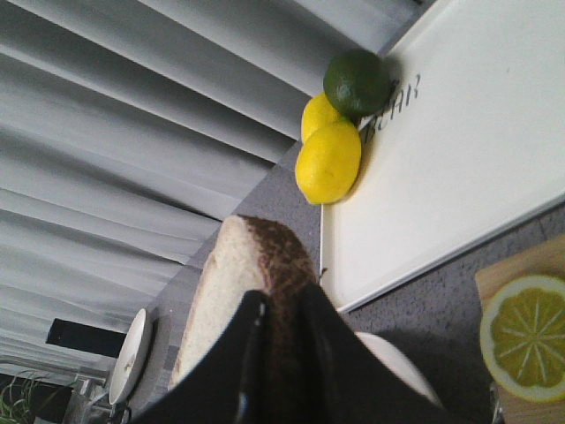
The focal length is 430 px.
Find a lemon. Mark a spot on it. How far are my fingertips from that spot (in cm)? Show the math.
Where the fingertips would meet: at (290, 321), depth ≈ 11.7 cm
Lemon: at (523, 322), depth ≈ 21.7 cm
Ahead = object depth − fingertip depth = 21.7 − 11.7 = 10.0 cm
Right of the fingertips ≈ 11.7 cm
Down from the fingertips ≈ 2.8 cm
Straight-line distance = √(ahead² + right² + down²) = √(10.0² + 11.7² + 2.8²) = 15.6 cm
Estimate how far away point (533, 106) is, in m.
0.287
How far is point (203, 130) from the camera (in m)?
0.656
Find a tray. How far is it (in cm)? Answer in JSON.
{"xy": [463, 161], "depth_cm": 32.4}
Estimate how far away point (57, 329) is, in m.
1.149
